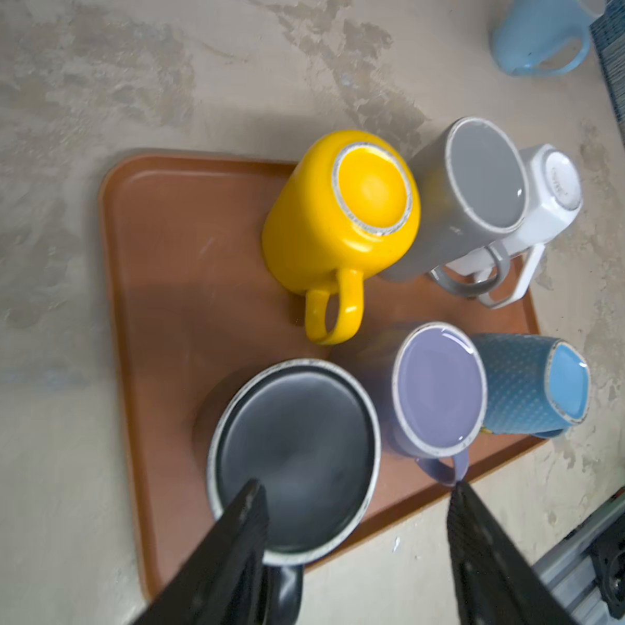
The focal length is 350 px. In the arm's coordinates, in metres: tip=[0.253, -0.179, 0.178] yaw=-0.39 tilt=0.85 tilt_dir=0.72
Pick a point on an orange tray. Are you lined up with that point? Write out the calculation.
Orange tray: at (205, 315)
Spot straight below the gripper: (285, 467)
Gap right in the picture ≈ -0.034 m
Gap up in the picture ≈ 0.079 m
Picture right, in the arm's axes = (cos(yaw), sin(yaw)) = (cos(-0.39), sin(-0.39)) = (0.925, -0.380)
Picture up, in the arm's axes = (-sin(yaw), cos(yaw)) = (0.380, 0.925)
Move = gap right × picture right + gap up × picture up = -0.034 × (0.925, -0.380) + 0.079 × (0.380, 0.925) = (-0.001, 0.086) m
Target = tip + move = (0.253, -0.179) + (-0.001, 0.086) = (0.252, -0.093) m
Distance to move = √((-0.001)² + 0.086²) = 0.086 m
Lined up (within 0.02 m)? 0.086 ≥ 0.02, so no
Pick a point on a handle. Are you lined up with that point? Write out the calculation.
Handle: at (347, 276)
Spot straight below the gripper: (285, 467)
Gap right in the picture ≈ 0.033 m
Gap up in the picture ≈ 0.090 m
Picture right, in the arm's axes = (cos(yaw), sin(yaw)) = (cos(-0.39), sin(-0.39)) = (0.925, -0.380)
Picture up, in the arm's axes = (-sin(yaw), cos(yaw)) = (0.380, 0.925)
Move = gap right × picture right + gap up × picture up = 0.033 × (0.925, -0.380) + 0.090 × (0.380, 0.925) = (0.065, 0.071) m
Target = tip + move = (0.253, -0.179) + (0.065, 0.071) = (0.318, -0.108) m
Distance to move = √(0.065² + 0.071²) = 0.096 m
Lined up (within 0.02 m)? 0.096 ≥ 0.02, so no
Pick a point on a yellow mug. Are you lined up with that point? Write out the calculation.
Yellow mug: at (340, 226)
Spot straight below the gripper: (285, 467)
Gap right in the picture ≈ 0.022 m
Gap up in the picture ≈ 0.111 m
Picture right, in the arm's axes = (cos(yaw), sin(yaw)) = (cos(-0.39), sin(-0.39)) = (0.925, -0.380)
Picture up, in the arm's axes = (-sin(yaw), cos(yaw)) = (0.380, 0.925)
Move = gap right × picture right + gap up × picture up = 0.022 × (0.925, -0.380) + 0.111 × (0.380, 0.925) = (0.063, 0.094) m
Target = tip + move = (0.253, -0.179) + (0.063, 0.094) = (0.316, -0.085) m
Distance to move = √(0.063² + 0.094²) = 0.113 m
Lined up (within 0.02 m)? 0.113 ≥ 0.02, so no
